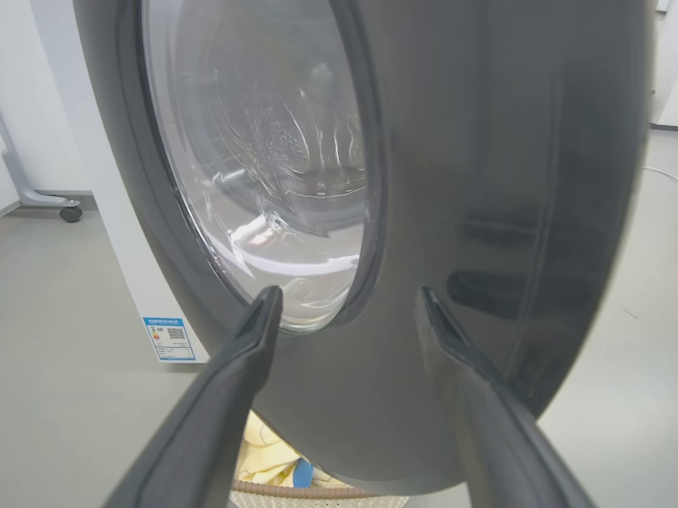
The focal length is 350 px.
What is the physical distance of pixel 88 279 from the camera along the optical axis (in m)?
0.881

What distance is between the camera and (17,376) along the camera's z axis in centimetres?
63.5

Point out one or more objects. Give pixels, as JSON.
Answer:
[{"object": "door", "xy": [496, 212]}]

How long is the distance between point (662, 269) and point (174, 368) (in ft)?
4.250

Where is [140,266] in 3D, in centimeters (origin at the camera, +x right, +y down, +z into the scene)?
(-28.7, 1.8, 50.5)

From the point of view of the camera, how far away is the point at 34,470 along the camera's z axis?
50.1 cm

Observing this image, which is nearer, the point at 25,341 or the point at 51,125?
the point at 25,341

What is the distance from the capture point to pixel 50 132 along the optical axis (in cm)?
103.4

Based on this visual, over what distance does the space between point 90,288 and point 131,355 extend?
0.284 m

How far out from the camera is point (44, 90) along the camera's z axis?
964 mm

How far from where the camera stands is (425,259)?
11.2 cm

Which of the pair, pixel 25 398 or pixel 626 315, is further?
pixel 626 315

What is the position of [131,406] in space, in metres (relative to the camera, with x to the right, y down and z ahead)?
(-0.350, 0.258, 0.588)

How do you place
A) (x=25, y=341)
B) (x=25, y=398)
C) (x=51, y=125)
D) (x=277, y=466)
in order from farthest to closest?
(x=51, y=125) → (x=25, y=341) → (x=25, y=398) → (x=277, y=466)

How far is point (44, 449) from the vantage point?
1.728ft

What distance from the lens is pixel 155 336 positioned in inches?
23.22

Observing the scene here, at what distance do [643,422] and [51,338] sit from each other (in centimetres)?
113.0

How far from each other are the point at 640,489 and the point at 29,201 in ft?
5.520
